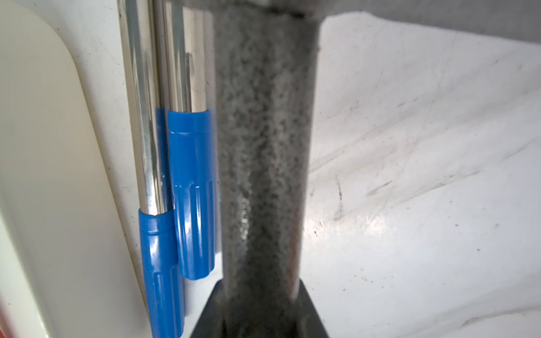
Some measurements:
In camera coordinates, the box at <18, 127> has a depth of 11.5cm.
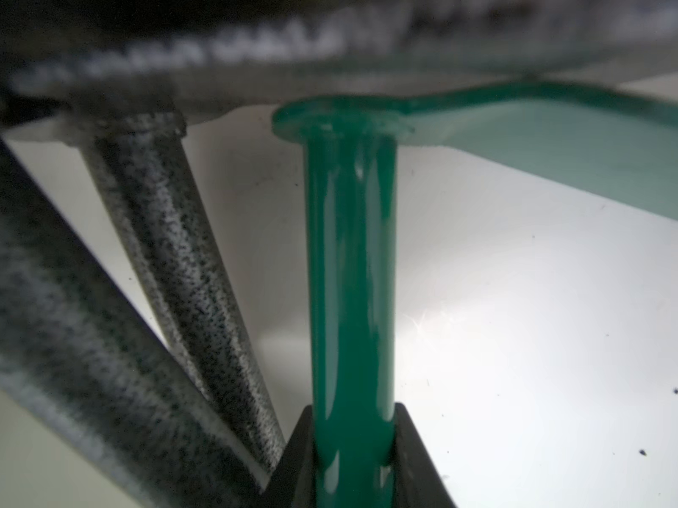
In camera coordinates, the spot at <482, 364> has a depth of 10.8cm.
